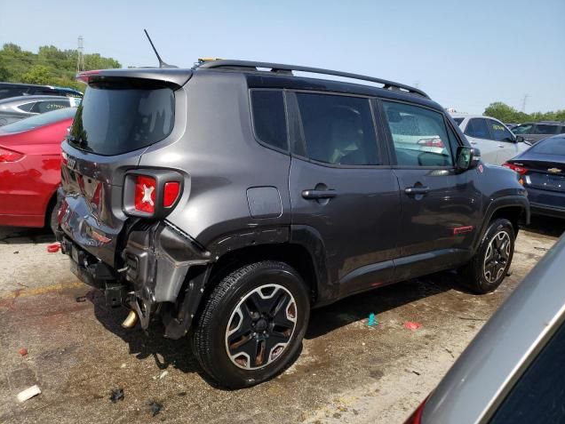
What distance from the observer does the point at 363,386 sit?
3.00m

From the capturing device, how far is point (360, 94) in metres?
3.43

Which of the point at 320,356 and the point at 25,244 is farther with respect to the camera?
the point at 25,244

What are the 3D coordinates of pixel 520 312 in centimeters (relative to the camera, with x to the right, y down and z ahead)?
(56, 24, 109)

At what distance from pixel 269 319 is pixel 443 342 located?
1618 millimetres

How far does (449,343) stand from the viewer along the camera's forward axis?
12.0ft

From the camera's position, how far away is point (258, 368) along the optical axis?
2.88 meters

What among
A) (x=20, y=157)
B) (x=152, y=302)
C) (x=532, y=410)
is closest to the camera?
(x=532, y=410)

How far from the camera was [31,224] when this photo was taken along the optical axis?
502 centimetres

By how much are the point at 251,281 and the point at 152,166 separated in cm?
86

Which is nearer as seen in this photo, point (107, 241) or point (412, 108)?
point (107, 241)

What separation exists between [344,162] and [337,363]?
1.41 metres

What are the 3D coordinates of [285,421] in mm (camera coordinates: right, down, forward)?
(18, 1182, 2603)

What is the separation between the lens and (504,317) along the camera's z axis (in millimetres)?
1130

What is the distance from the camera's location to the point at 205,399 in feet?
9.07

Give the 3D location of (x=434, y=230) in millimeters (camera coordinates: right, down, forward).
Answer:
(1273, 156, 3849)

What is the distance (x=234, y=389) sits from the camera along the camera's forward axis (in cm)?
288

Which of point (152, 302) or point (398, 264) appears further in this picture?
point (398, 264)

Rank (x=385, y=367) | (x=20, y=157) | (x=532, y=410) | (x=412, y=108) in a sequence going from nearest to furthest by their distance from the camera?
1. (x=532, y=410)
2. (x=385, y=367)
3. (x=412, y=108)
4. (x=20, y=157)

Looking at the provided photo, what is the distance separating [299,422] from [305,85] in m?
2.10

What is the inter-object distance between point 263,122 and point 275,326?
1292 millimetres

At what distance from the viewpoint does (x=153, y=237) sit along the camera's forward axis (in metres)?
2.48

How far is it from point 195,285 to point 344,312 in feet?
6.38
